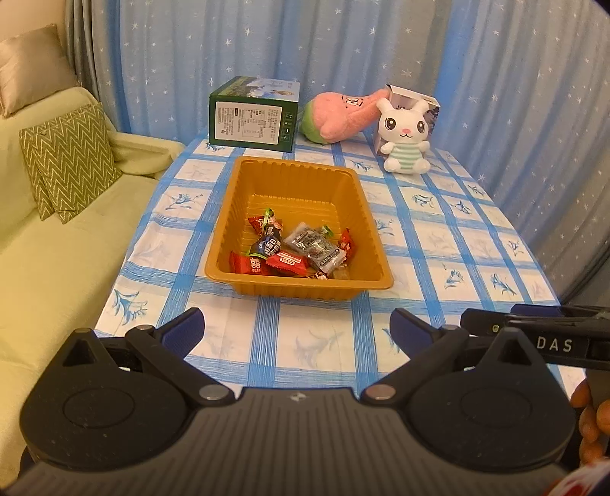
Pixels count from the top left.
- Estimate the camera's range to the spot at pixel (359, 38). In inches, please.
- about 29 in
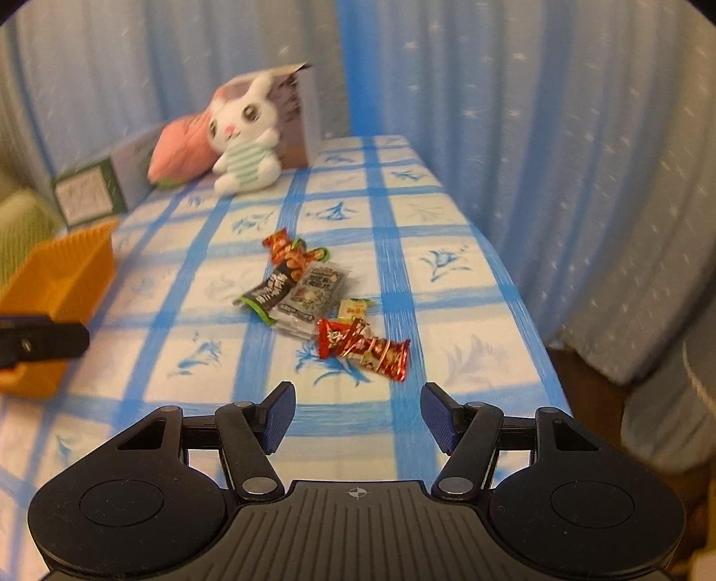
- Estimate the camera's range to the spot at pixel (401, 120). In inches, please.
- about 26 in
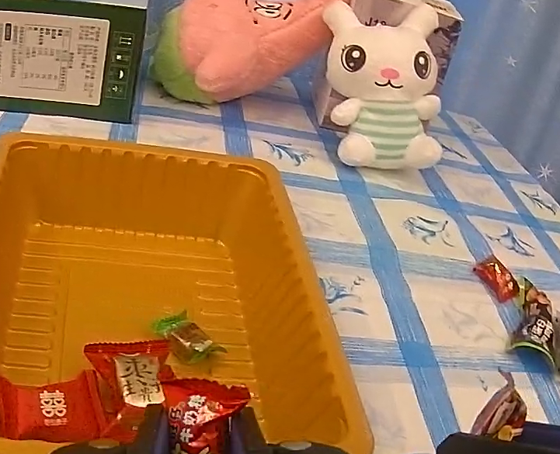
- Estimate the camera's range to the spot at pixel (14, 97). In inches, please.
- about 22 in
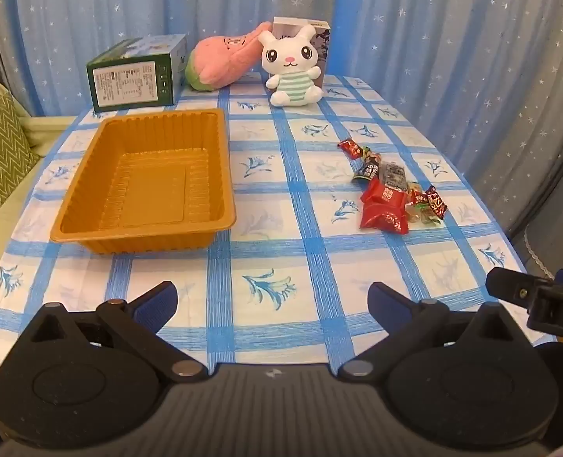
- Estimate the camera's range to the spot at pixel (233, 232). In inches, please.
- about 14 in
